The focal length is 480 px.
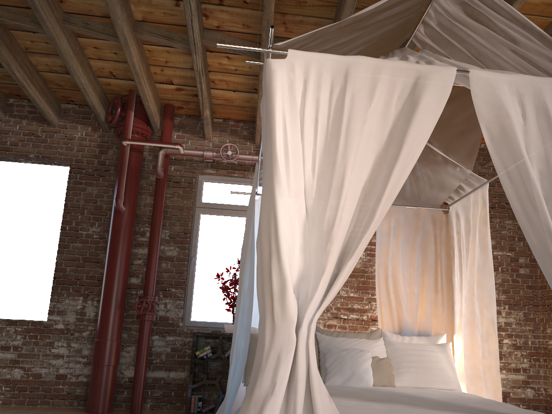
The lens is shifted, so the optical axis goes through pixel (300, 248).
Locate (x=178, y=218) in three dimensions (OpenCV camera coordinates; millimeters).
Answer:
(-1389, -345, 5452)

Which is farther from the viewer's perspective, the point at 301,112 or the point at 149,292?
the point at 149,292

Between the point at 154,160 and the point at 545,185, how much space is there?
4443 millimetres

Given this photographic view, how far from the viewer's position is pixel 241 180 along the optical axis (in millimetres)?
5689

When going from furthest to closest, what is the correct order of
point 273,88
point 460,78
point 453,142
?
point 453,142, point 460,78, point 273,88

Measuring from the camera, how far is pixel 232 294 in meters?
5.15

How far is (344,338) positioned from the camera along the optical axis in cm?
398

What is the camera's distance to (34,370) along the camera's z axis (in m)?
4.99

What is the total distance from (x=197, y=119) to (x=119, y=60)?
1200mm

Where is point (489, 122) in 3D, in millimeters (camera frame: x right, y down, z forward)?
(869, -578, 2179)

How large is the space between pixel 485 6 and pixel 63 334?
16.0ft

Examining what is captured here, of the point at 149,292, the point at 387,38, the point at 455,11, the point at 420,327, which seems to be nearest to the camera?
the point at 455,11

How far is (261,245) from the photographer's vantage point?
2017mm

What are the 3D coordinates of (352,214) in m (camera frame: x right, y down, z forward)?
(0.23, -0.15, 2.05)

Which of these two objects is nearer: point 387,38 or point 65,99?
point 387,38

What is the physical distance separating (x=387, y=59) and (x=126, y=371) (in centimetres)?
427

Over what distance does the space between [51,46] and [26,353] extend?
3.10 metres

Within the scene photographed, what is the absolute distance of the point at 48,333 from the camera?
16.6ft

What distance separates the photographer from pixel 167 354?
517 cm

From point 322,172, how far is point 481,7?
1260 mm

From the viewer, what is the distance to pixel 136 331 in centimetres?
518

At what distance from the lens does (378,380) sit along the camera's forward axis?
3669 mm

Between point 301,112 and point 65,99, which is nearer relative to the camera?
point 301,112
